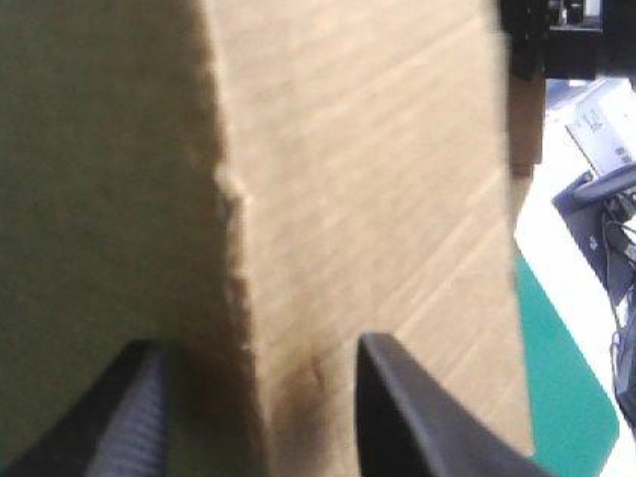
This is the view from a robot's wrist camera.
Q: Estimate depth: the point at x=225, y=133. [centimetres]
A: The point at x=225, y=133 sits about 10.4 cm away.
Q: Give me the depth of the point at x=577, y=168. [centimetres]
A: Close to 119.8 cm.
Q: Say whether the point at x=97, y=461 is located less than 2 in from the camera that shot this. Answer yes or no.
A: No.
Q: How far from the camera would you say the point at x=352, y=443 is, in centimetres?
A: It's 14.6 cm away.
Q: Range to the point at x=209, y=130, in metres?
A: 0.103 m or so.
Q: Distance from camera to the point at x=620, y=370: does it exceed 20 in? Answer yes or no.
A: Yes.
